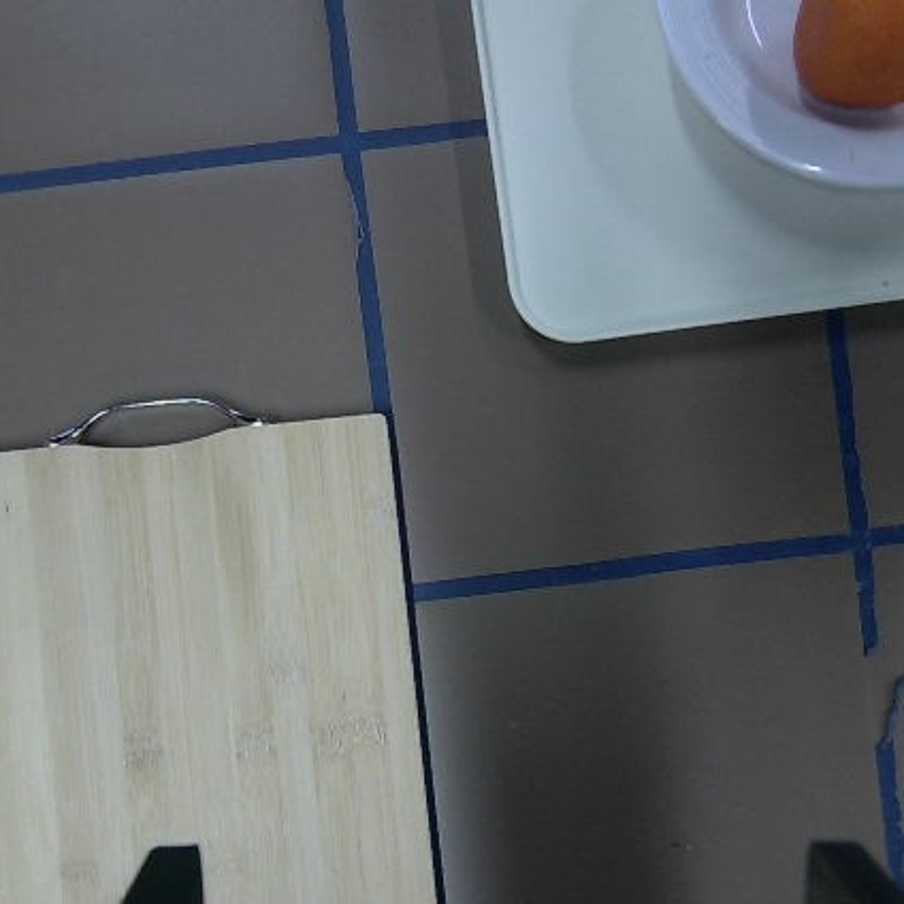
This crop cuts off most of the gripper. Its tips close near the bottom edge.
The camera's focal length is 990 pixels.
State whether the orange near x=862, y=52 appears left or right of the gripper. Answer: It's right for the orange near x=862, y=52.
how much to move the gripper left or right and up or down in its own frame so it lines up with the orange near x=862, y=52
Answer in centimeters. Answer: Move the gripper 18.8 centimeters to the right and 23.5 centimeters up.
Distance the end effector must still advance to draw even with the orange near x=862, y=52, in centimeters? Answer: About 32.1 centimeters, forward only.
